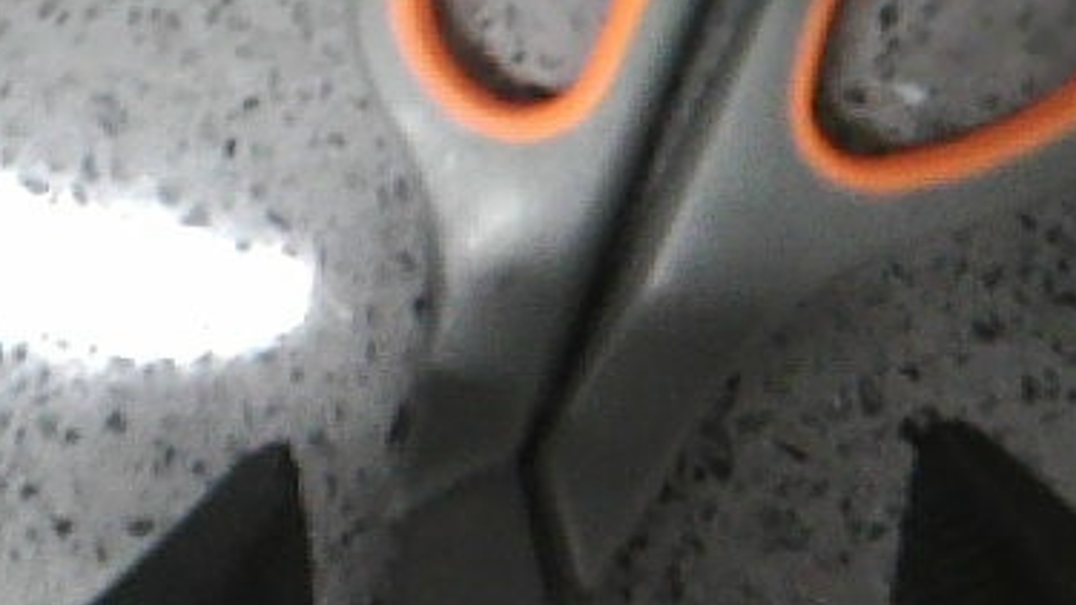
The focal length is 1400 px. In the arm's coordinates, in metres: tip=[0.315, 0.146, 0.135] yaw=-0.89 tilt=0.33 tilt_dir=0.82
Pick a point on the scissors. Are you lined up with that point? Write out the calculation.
Scissors: pixel (598, 293)
Spot straight below the gripper: (628, 485)
Error right in the picture ≈ -0.003 m
Error up in the picture ≈ 0.019 m
Picture right, in the arm's axes = (cos(yaw), sin(yaw)) = (cos(-0.89), sin(-0.89)) = (0.629, -0.777)
Picture up, in the arm's axes = (-sin(yaw), cos(yaw)) = (0.777, 0.629)
Move = error right × picture right + error up × picture up = -0.003 × (0.629, -0.777) + 0.019 × (0.777, 0.629) = (0.013, 0.014) m
New position = tip + move = (0.315, 0.146) + (0.013, 0.014) = (0.328, 0.160) m
Length of the move = √(0.013² + 0.014²) = 0.019 m
Lined up (within 0.02 m)? 0.019 < 0.02, so yes
